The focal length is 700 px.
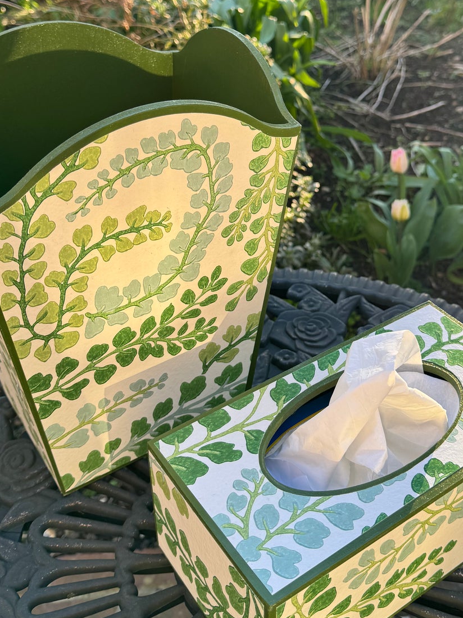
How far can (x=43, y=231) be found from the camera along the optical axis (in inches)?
30.0

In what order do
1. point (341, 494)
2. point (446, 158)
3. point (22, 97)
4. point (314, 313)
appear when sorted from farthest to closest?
1. point (446, 158)
2. point (314, 313)
3. point (22, 97)
4. point (341, 494)

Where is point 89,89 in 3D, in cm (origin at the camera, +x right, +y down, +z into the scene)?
(-21, -32, 102)

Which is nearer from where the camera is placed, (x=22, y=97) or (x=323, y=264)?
(x=22, y=97)

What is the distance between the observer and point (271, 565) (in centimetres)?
75

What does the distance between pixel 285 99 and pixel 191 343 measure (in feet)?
4.55

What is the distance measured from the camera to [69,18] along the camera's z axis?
7.44 feet

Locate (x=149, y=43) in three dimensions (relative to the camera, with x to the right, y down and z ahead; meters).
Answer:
(-0.24, -0.78, 2.01)

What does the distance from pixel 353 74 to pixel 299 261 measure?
112 cm

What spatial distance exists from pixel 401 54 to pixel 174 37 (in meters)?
1.01

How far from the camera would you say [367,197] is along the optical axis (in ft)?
6.70

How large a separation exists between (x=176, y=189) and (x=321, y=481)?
393 millimetres

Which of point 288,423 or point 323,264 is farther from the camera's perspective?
point 323,264

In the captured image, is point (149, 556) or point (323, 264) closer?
point (149, 556)

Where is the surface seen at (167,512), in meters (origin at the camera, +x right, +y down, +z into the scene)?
(-0.08, 0.25, 0.91)

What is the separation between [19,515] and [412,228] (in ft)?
3.71

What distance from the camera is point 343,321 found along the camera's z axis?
128 cm

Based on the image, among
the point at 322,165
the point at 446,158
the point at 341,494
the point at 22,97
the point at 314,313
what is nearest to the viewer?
the point at 341,494

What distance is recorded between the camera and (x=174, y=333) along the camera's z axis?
0.99m

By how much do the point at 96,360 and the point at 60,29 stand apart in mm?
458

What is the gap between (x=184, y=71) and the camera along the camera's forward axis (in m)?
1.05

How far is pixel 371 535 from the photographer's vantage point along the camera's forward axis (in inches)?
30.1

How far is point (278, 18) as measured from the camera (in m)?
2.25
